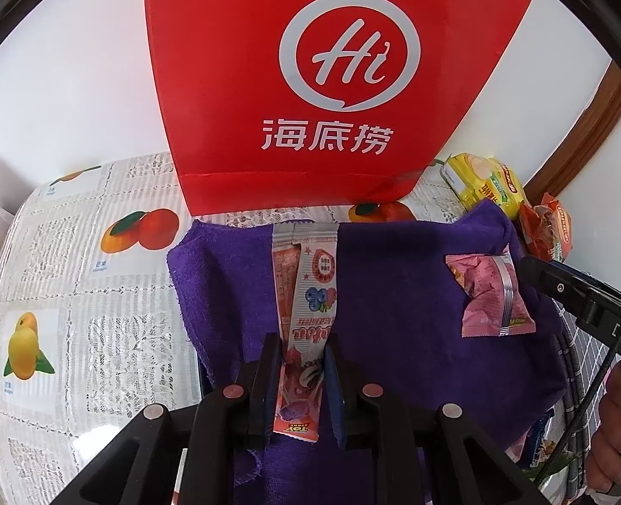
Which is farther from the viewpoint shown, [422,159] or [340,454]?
[422,159]

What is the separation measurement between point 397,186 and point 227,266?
0.572 feet

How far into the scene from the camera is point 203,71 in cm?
11.0

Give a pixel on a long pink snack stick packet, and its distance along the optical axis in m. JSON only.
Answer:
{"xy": [307, 303], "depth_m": 0.106}

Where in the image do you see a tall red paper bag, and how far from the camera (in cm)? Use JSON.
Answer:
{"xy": [326, 84], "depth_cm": 13.3}

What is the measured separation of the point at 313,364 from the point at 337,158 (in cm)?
15.1

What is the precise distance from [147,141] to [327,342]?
29.5 centimetres

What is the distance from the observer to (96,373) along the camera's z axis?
129mm

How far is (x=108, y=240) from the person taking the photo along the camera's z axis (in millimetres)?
191

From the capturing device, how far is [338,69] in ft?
0.408

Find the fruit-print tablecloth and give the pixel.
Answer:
(70, 255)

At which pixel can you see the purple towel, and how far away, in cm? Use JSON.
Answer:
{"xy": [390, 286], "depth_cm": 21.1}

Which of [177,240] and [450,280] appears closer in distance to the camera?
[177,240]

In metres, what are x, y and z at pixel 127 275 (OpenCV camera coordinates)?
(-0.150, 0.016, 0.178)

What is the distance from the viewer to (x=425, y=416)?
64mm

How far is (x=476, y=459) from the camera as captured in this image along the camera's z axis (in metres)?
0.042

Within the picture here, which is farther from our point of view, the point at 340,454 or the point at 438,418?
the point at 340,454

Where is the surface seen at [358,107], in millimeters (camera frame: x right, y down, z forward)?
(32, -96, 152)

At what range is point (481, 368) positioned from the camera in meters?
0.185

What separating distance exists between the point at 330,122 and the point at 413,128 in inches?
2.64

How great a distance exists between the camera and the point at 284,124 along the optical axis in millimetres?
156
